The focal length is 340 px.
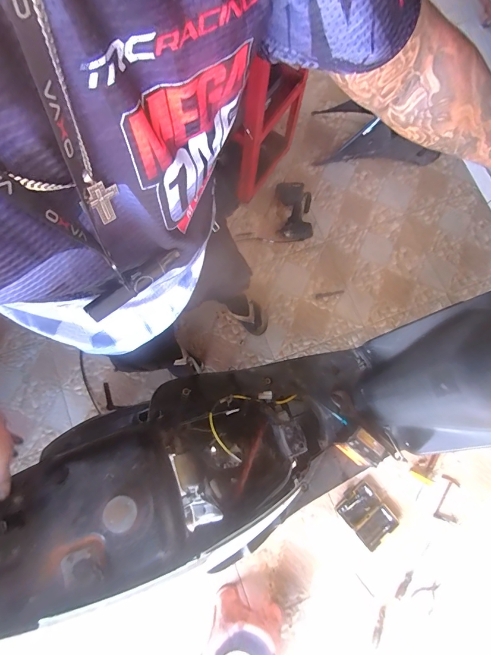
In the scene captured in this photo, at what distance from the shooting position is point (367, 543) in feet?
3.964

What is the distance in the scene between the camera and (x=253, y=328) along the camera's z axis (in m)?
1.373

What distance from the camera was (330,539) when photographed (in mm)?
1244

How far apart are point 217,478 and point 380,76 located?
846 mm

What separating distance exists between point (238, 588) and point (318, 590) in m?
0.275

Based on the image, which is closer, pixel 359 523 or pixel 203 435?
pixel 203 435

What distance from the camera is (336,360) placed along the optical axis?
116.1 cm

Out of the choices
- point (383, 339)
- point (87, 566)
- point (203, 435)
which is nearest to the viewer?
point (87, 566)

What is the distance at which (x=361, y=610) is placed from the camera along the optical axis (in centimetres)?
118.4

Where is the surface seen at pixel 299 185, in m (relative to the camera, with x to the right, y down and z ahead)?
(0.231, -0.610, 1.483)

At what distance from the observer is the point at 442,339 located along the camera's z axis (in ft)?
2.804

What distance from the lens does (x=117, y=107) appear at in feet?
0.715

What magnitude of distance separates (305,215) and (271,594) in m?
1.454

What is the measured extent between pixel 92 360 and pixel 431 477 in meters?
1.366

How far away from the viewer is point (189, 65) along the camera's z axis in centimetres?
21.9

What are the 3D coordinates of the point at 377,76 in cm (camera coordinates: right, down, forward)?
(12.0, -22.7, 31.3)

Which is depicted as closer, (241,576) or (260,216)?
(241,576)

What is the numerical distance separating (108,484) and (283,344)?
908 millimetres

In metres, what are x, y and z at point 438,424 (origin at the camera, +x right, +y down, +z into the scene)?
(0.488, 0.244, 0.870)

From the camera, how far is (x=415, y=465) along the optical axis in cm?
128.7

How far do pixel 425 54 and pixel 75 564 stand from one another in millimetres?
801

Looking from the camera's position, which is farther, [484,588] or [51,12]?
[484,588]

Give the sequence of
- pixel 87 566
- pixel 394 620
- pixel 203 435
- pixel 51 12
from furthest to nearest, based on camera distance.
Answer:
pixel 394 620
pixel 203 435
pixel 87 566
pixel 51 12
